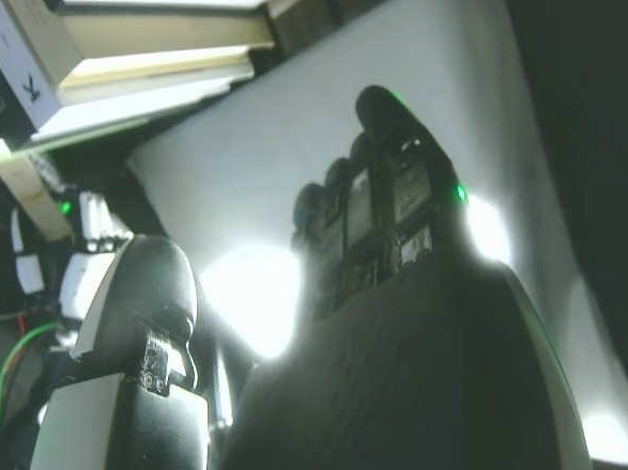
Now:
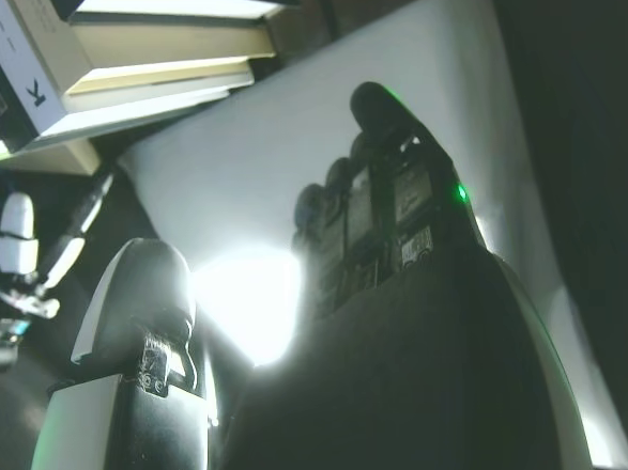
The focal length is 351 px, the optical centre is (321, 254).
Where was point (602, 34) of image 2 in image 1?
[615, 12]
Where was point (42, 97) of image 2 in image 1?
[37, 92]
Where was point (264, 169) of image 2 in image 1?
[269, 165]
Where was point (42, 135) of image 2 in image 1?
[40, 131]
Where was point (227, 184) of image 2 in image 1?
[233, 181]
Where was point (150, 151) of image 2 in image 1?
[157, 151]
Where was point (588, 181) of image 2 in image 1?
[605, 166]
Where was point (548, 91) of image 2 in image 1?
[559, 73]
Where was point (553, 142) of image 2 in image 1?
[566, 127]
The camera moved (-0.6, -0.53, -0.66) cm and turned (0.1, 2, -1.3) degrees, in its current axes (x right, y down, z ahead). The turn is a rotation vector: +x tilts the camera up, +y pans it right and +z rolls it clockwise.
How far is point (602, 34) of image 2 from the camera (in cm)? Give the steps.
Match in image 1: (615, 12)
Lens distortion: too large to triangulate
Depth by eye ≈ 33.5 cm
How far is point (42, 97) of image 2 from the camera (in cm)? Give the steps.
Match in image 1: (37, 92)
Lens distortion: small
Corrected for the turn = (37, 92) rotated by (-0.1, -2, 1.3) degrees = (20, 81)
Shift in x = 20 - 42 = -22 px
Pixels from centre = 20 - 321 = -301 px
Depth = (focal length * move right - pixels from centre * move ahead) / shift = (351 * (-0.6) - (-301) * (-0.66)) / (-22) = (-210.6 - 198.66) / (-22) = -409.26 / (-22) = 18.6 cm
